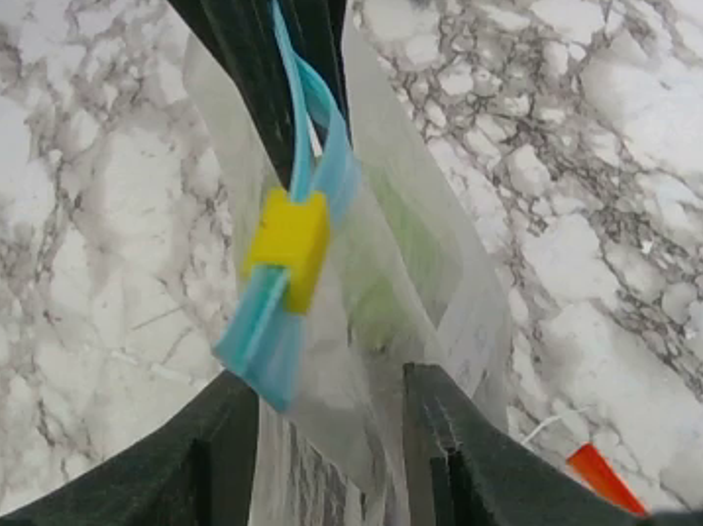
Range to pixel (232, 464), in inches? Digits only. 4.7
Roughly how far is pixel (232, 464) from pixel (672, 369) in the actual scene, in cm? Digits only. 29.9
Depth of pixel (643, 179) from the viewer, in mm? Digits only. 435
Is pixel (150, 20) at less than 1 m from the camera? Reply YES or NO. YES
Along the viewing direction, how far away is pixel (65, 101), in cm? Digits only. 56.7
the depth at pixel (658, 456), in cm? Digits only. 34.0
